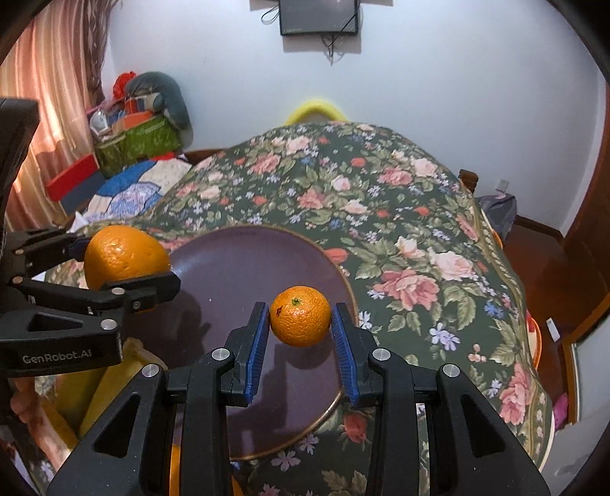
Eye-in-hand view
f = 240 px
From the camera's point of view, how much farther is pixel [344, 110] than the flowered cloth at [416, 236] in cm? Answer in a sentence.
Pixel [344, 110] sits 84.5 centimetres further back.
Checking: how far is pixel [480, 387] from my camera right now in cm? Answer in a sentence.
It's about 11.5 centimetres away.
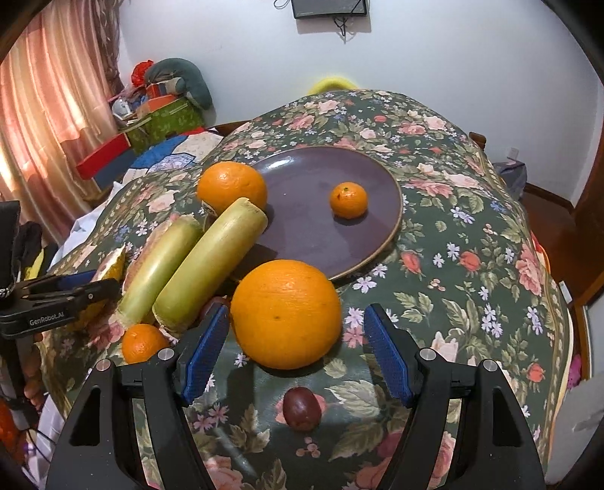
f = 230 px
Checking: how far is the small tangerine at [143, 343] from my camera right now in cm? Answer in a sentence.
It's about 12.0 centimetres away.
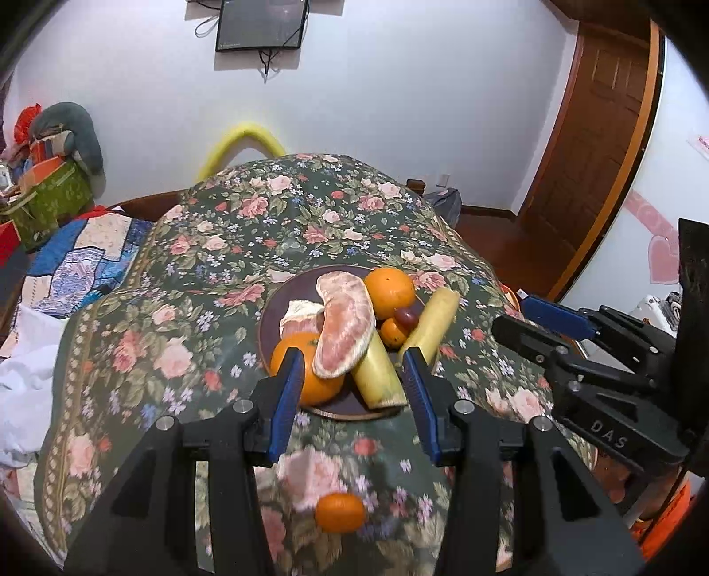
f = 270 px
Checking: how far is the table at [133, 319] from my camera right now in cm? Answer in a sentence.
It's about 24.7 centimetres away.
